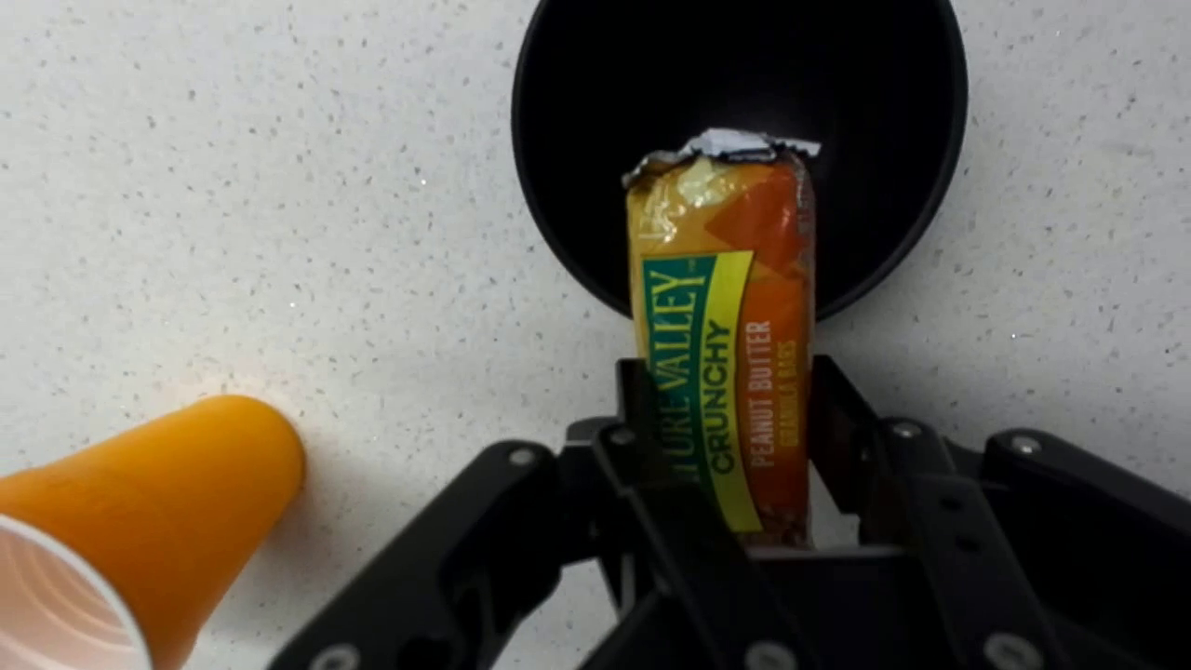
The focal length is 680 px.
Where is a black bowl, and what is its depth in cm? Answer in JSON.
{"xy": [643, 71], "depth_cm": 22.0}
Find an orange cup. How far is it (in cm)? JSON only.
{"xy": [138, 522], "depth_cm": 19.7}
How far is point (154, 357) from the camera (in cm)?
28.5
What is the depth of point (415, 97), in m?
0.248
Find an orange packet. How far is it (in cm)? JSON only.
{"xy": [721, 198], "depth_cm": 14.1}
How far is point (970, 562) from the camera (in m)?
0.083
